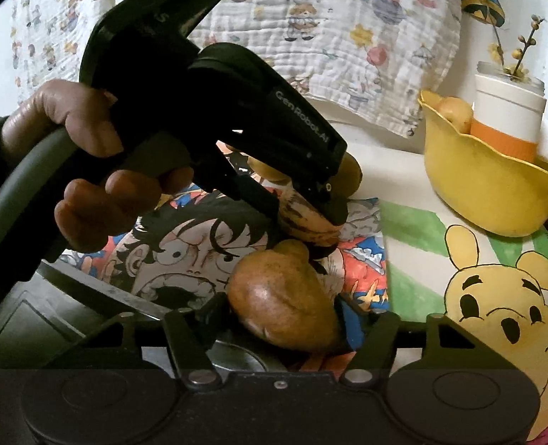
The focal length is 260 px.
Input: What's the camera's distance to the spot at column 96, row 324?
Output: 154 mm
Input: What's the camera's distance to the spot at column 65, row 302?
Output: 166 mm
Input: What's the camera's distance to the spot at column 335, row 361?
Output: 129 mm
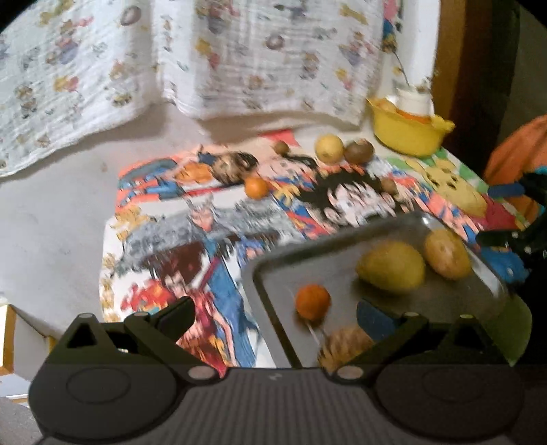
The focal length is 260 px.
Input: What's the camera's distance to the spot at column 279, row 148?
Output: 479 mm
Input: What's the camera's distance to the spot at column 412, row 167?
Output: 484 mm
Input: What's the camera's distance to the spot at column 294, row 297?
Output: 255 mm
